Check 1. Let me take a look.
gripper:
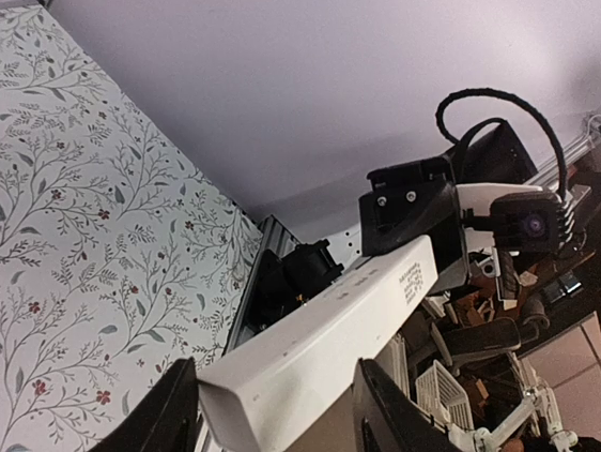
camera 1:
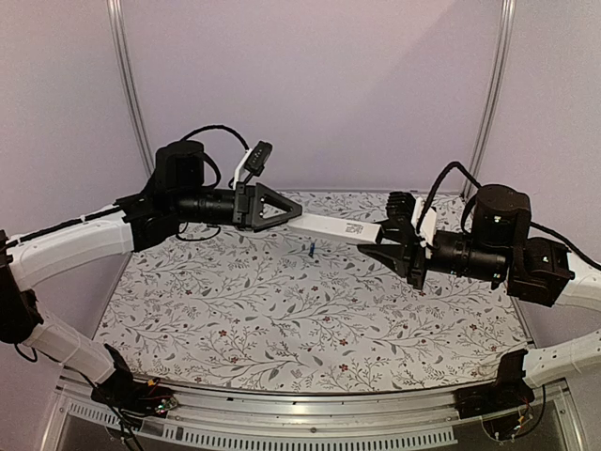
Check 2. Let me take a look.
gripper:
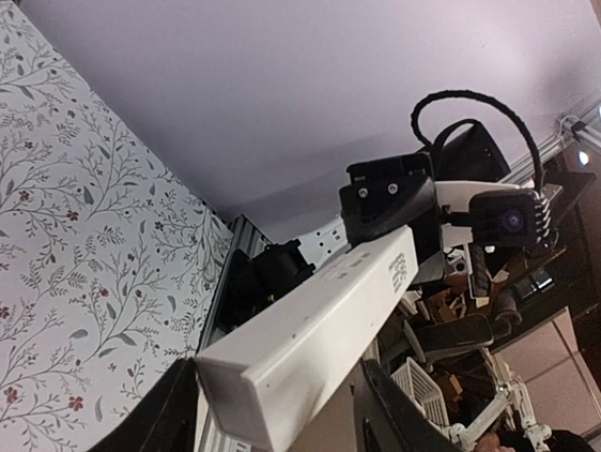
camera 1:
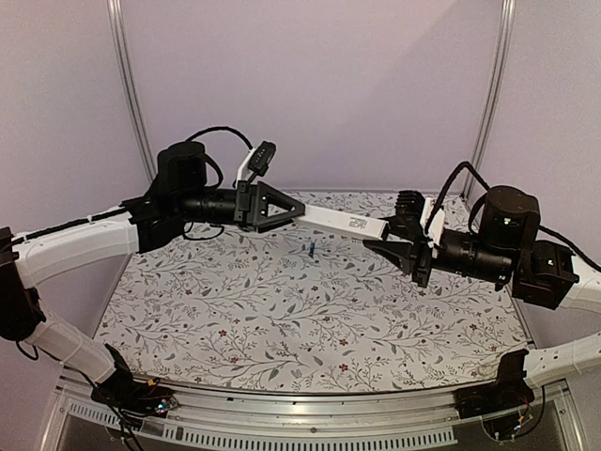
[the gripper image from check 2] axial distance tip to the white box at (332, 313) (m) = 0.021
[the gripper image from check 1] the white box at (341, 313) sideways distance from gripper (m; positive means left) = -0.023
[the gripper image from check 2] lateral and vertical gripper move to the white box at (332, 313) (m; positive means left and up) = (-0.017, +0.006)
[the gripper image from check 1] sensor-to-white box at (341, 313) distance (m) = 0.122
